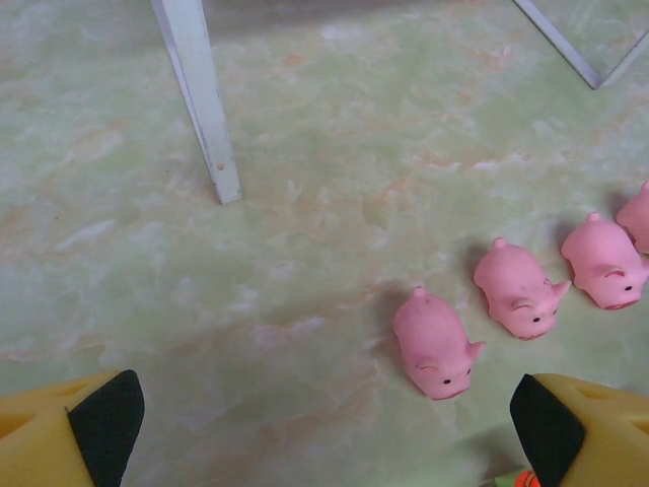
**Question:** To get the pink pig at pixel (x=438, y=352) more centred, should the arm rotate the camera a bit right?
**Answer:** yes

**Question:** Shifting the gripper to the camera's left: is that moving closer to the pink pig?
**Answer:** no

